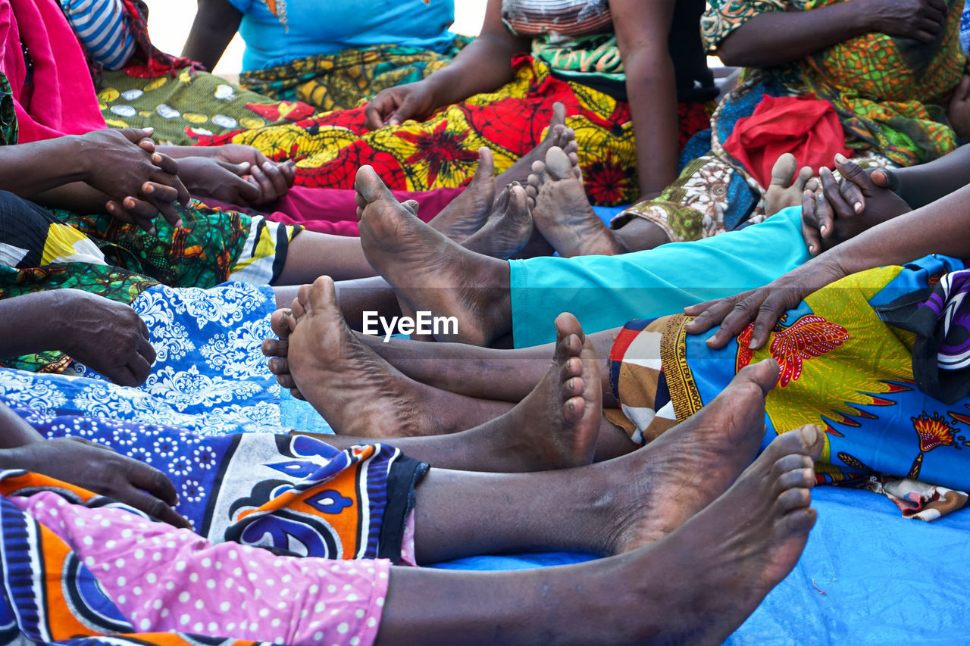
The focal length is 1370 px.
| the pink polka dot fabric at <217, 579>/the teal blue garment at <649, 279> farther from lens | The teal blue garment |
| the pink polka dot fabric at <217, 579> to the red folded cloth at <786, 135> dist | 1.50 metres |
